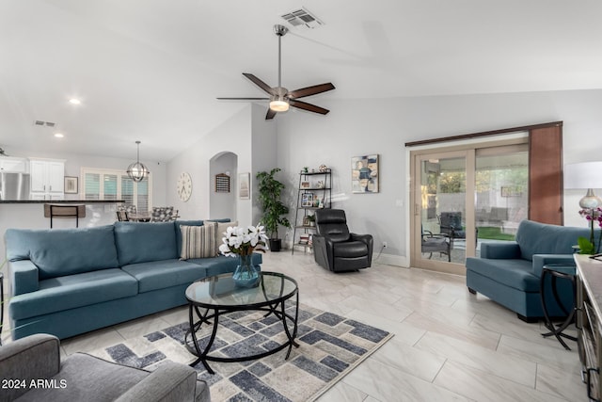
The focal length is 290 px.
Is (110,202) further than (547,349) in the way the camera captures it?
Yes

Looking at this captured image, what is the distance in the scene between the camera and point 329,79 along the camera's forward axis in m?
4.73

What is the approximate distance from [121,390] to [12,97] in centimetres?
670

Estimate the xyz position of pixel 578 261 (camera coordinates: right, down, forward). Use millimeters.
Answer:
(1826, 397, 1916)

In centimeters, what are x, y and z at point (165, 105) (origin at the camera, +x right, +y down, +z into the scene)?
(-293, -205, 627)

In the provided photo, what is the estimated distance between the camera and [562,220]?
365 cm

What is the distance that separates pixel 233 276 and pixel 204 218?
5.85 metres

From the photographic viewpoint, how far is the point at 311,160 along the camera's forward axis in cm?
648

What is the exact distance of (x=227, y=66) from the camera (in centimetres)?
480

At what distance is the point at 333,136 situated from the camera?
6066 mm

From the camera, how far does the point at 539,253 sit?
329 centimetres

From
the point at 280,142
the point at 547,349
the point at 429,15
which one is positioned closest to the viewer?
the point at 547,349

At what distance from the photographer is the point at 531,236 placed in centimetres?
341

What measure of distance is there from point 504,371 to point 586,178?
95.2 inches

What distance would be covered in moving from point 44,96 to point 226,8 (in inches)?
177

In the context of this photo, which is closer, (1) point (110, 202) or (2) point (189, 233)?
(2) point (189, 233)

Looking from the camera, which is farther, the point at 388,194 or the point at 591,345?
the point at 388,194

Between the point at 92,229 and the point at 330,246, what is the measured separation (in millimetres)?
3085

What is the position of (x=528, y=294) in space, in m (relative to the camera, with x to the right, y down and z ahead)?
(2.15, 0.88, 2.75)

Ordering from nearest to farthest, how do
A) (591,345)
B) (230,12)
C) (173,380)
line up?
(173,380), (591,345), (230,12)

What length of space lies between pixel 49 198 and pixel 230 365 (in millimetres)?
8075

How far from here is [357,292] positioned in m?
3.74

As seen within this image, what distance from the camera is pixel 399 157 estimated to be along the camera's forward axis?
5.16m
